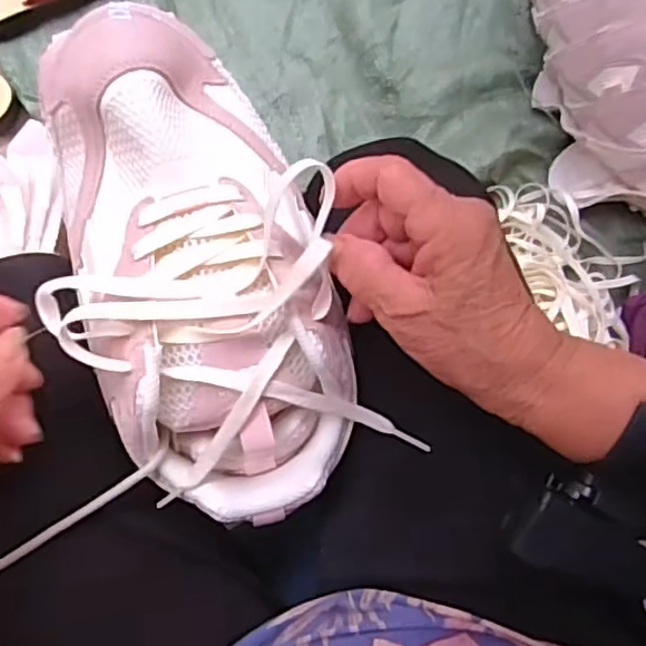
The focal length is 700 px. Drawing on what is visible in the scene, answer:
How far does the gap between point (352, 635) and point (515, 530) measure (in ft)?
0.321

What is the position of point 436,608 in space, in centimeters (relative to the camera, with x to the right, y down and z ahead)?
(5.4, 13.8, 34.1)

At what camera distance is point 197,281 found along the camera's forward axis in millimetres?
307

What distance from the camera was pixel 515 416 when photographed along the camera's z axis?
0.286 meters

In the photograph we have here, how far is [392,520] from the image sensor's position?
1.174 ft

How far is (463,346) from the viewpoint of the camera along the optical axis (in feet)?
0.906

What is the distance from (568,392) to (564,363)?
0.038ft

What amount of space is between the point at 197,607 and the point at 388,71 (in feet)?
1.951

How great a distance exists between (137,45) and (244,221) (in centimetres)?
9.2

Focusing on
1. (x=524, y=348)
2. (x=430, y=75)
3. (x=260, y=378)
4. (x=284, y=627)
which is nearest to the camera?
(x=524, y=348)

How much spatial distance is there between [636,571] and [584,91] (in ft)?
1.745

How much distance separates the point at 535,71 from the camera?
0.770 meters

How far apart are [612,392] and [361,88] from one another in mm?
578

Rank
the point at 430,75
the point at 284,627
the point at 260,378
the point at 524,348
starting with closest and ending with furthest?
1. the point at 524,348
2. the point at 260,378
3. the point at 284,627
4. the point at 430,75

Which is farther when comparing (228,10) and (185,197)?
(228,10)

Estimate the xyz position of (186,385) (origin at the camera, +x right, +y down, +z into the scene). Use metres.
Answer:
(-0.061, 0.028, 0.308)

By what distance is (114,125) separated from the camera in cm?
30.8

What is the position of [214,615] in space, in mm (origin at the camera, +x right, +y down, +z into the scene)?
(-55, 148, 352)

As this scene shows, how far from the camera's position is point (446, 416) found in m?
0.345

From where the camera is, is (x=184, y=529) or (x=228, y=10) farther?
(x=228, y=10)

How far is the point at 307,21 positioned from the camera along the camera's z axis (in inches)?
31.03

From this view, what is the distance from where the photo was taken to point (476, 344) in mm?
275

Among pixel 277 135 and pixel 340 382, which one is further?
pixel 277 135
